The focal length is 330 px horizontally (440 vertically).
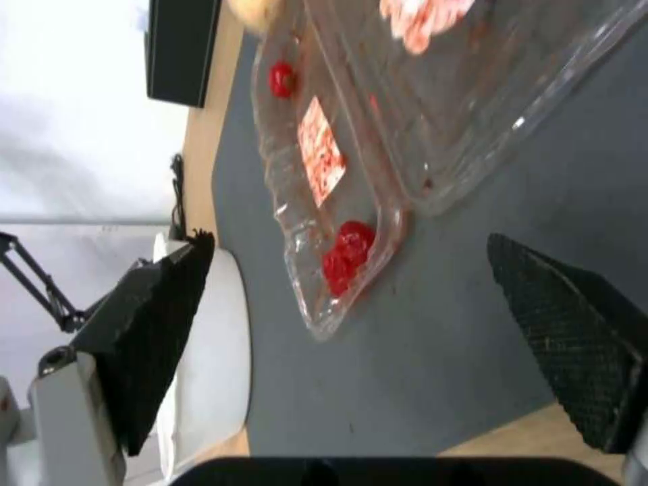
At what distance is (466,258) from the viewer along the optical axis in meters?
0.159

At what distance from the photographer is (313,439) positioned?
0.922ft

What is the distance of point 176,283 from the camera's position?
0.320ft

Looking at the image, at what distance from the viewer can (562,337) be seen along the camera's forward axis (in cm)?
8.7

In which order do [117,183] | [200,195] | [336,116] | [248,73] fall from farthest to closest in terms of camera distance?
[117,183], [200,195], [248,73], [336,116]

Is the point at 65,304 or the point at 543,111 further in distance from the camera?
the point at 65,304

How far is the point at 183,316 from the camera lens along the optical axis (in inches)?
3.94

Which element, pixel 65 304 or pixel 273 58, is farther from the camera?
pixel 65 304

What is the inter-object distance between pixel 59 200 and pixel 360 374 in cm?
89.1

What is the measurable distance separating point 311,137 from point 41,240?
0.876 metres

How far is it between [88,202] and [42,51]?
1.048ft

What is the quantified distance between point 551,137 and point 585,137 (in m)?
0.011

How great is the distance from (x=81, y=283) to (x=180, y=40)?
0.721 m

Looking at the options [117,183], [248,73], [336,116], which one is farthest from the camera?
[117,183]

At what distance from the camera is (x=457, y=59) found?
0.161 m

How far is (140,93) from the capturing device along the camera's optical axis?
695 millimetres

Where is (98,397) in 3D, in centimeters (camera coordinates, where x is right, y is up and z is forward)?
(-4.6, -2.4, 6.7)

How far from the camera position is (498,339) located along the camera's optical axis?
0.147 m

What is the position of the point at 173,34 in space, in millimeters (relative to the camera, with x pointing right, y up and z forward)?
(-237, 243, 514)

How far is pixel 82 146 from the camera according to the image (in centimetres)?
72.8

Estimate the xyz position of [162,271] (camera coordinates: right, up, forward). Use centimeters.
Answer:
(-4.6, -0.7, 9.3)

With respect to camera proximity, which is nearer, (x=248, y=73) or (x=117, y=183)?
(x=248, y=73)

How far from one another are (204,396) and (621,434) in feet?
1.152
